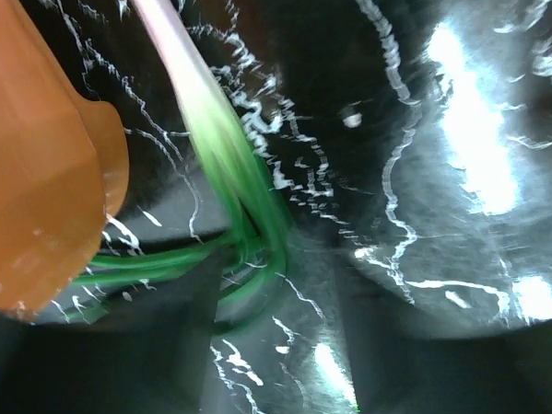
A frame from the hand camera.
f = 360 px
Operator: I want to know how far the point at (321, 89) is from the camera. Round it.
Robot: 13 cm, roughly.
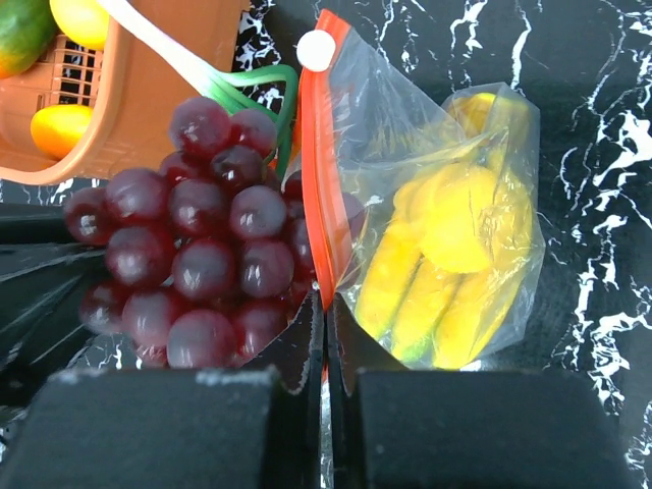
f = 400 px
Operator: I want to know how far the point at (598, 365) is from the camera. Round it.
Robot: 31 cm, roughly.
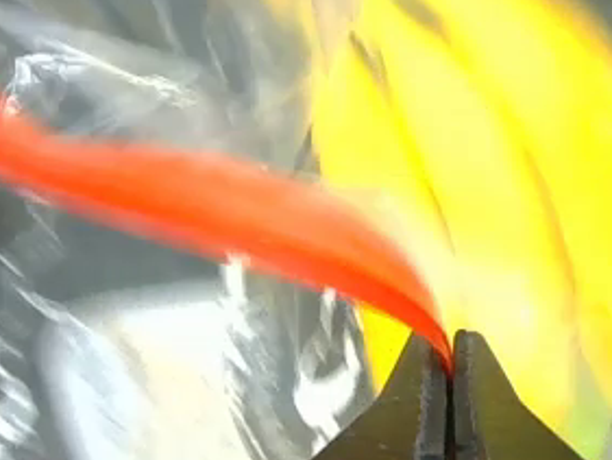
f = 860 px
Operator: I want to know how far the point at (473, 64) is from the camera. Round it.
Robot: 29 cm, roughly.
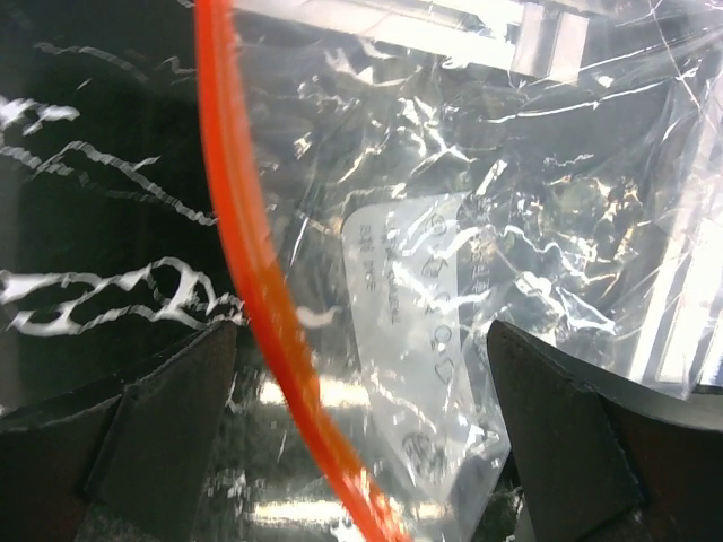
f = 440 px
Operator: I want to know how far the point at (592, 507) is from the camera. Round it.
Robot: 8 cm, roughly.
